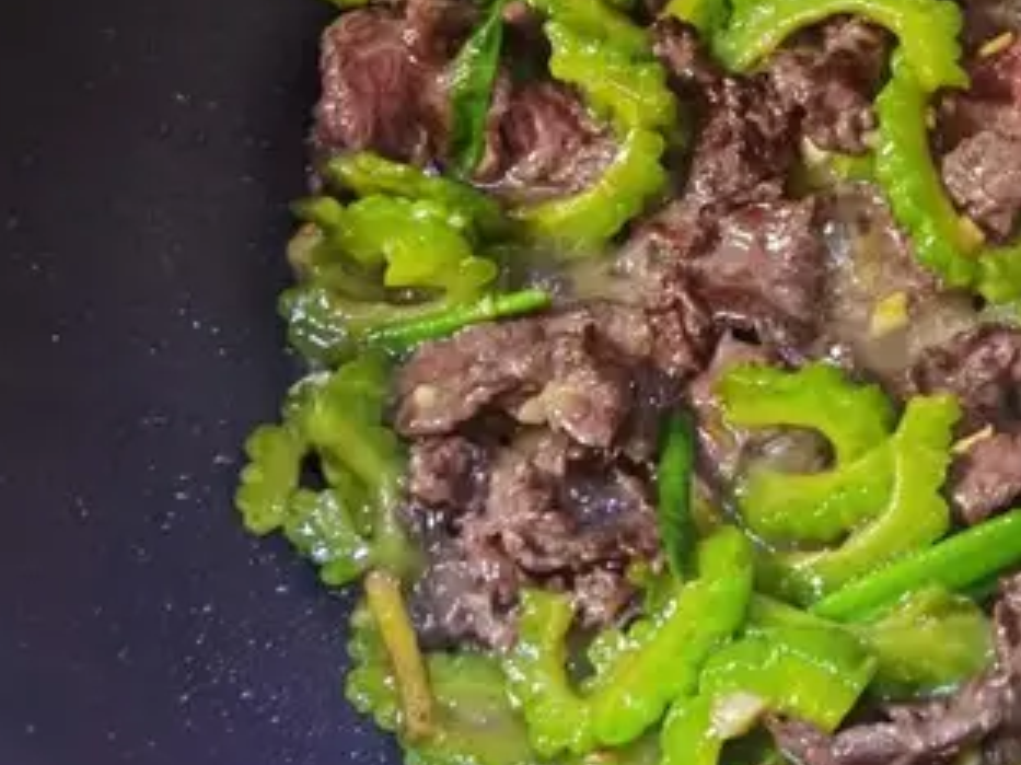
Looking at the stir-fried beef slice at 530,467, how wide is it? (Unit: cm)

~3.5 cm

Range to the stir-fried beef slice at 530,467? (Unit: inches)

~18.4 in

